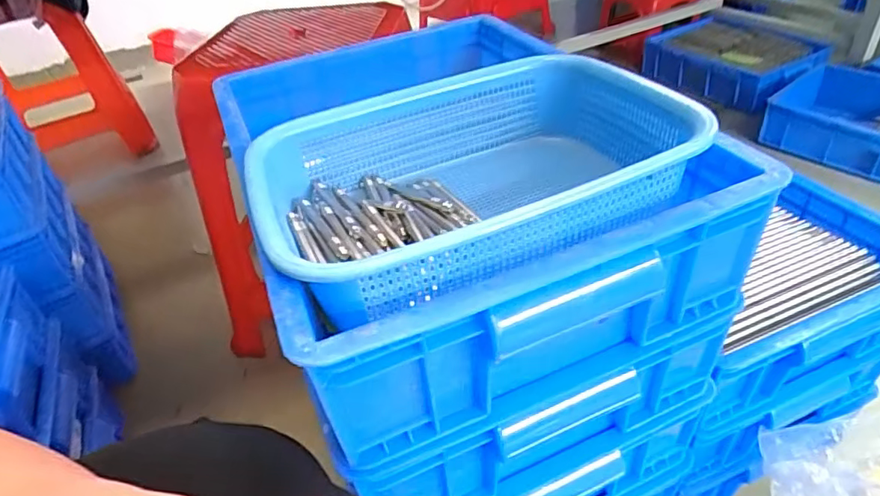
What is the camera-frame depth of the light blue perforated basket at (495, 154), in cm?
38.9
